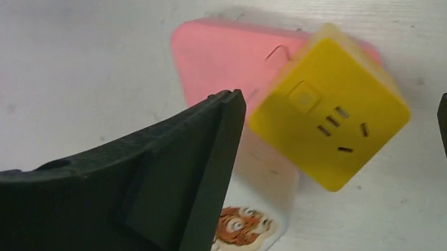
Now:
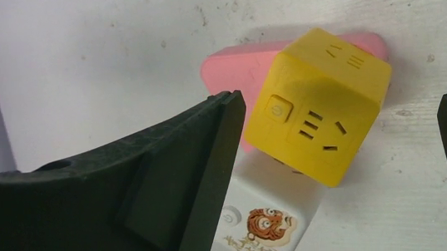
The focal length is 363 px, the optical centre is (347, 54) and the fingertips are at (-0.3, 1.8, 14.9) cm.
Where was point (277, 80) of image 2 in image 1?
[310, 66]
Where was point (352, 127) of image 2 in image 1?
[376, 131]
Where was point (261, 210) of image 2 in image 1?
[237, 209]
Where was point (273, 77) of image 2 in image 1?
[309, 61]
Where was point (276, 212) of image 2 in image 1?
[255, 213]
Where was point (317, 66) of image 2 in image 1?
[358, 60]
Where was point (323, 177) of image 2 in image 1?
[327, 180]
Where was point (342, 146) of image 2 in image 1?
[358, 149]
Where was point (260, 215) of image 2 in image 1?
[233, 215]
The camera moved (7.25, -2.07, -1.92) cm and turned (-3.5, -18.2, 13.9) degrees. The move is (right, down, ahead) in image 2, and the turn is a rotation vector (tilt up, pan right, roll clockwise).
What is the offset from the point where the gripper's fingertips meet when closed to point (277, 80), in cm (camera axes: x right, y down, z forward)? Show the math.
Match in image 1: (310, 66)
Lens distortion: small
With the camera's turn undone = (310, 66) rotated by (3.5, 18.2, -13.9) degrees = (427, 38)
Parallax in x = 427 - 277 = 150 px
Pixels from centre = 427 - 347 = 80 px
Depth = (focal length * move right - pixels from centre * move ahead) / parallax = (363 * 7.25 - 80 * (-1.92)) / 150 = (2631.75 - (-153.6)) / 150 = 2785.35 / 150 = 18.6 cm
Right of the camera = (x - centre x) * depth / focal length = (277 - 347) * 18.6 / 363 = -3.6 cm
Down from the camera = (y - centre y) * depth / focal length = (80 - 54) * 18.6 / 363 = 1.3 cm
Offset = (right, down, depth) - fingertips = (-3.6, 1.3, 18.6) - (-0.3, 1.8, 14.9) = (-3.3, -0.5, 3.7) cm
Between the fingers? no
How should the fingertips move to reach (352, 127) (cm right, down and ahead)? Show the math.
Match in image 1: (376, 131)
Lens distortion: small
With the camera's turn undone = (376, 131) rotated by (3.5, 18.2, -13.9) degrees = (514, 89)
Parallax in x = 514 - 352 = 162 px
Pixels from centre = 514 - 347 = 167 px
Depth = (focal length * move right - pixels from centre * move ahead) / parallax = (363 * 7.25 - 167 * (-1.92)) / 162 = (2631.75 - (-320.64)) / 162 = 2952.39 / 162 = 18.2 cm
Right of the camera = (x - centre x) * depth / focal length = (352 - 347) * 18.2 / 363 = 0.3 cm
Down from the camera = (y - centre y) * depth / focal length = (127 - 54) * 18.2 / 363 = 3.7 cm
Offset = (right, down, depth) - fingertips = (0.3, 3.7, 18.2) - (-0.3, 1.8, 14.9) = (0.6, 1.9, 3.3) cm
Between the fingers? no
